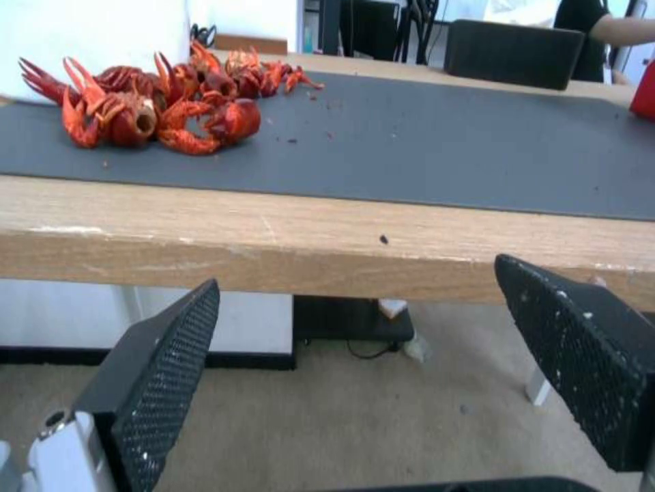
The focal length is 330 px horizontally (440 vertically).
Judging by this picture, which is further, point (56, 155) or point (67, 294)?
point (67, 294)

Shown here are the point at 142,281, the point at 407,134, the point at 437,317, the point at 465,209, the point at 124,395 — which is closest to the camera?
the point at 124,395

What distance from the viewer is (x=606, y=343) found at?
0.072 metres

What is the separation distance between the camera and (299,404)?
100.9 centimetres

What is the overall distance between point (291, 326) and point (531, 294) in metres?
0.974

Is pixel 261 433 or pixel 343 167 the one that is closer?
pixel 343 167

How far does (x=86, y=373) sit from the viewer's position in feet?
3.404

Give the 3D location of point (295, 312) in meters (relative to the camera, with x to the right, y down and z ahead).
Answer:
(-0.114, 0.160, 1.199)

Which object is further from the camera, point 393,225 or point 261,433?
point 261,433

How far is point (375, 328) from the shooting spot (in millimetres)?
1180

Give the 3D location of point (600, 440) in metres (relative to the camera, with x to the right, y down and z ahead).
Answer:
(0.062, 0.032, 0.075)

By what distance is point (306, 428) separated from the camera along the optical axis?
3.137 ft

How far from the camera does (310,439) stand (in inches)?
36.76

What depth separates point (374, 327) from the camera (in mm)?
1185

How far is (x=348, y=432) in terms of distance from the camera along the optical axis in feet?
3.145

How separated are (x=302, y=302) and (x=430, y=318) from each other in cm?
51.3

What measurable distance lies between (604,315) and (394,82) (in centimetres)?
50.4

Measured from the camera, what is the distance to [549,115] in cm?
44.5

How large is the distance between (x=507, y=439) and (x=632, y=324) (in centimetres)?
109.4

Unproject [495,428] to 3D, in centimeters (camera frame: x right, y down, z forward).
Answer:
(50.9, 39.7, 100.6)

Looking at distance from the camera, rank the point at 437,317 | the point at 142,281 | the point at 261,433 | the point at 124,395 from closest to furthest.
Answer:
the point at 124,395 < the point at 142,281 < the point at 261,433 < the point at 437,317

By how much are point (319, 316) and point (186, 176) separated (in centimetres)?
101.8

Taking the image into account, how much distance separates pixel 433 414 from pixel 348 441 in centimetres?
28.0
